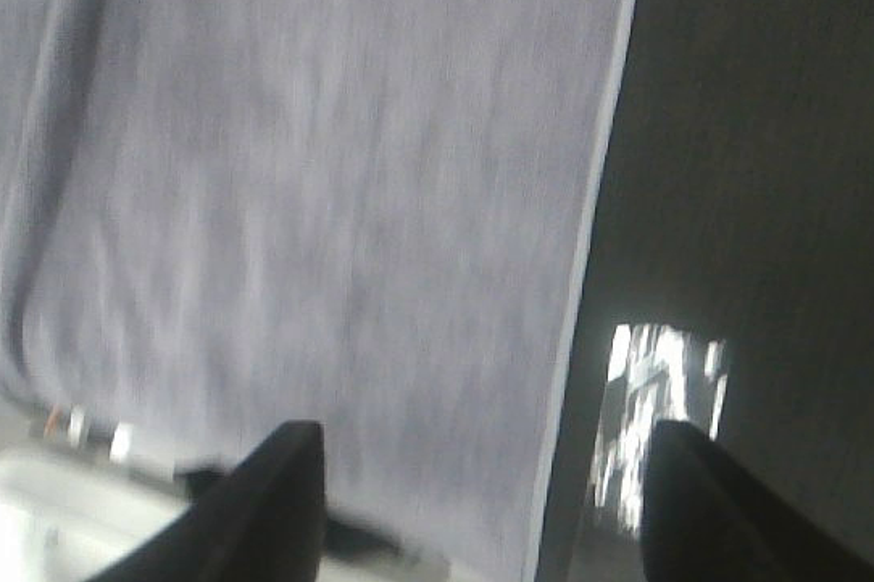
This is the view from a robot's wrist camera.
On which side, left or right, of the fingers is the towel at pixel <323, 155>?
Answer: The answer is left.
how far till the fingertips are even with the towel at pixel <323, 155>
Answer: Roughly 23.7 centimetres.
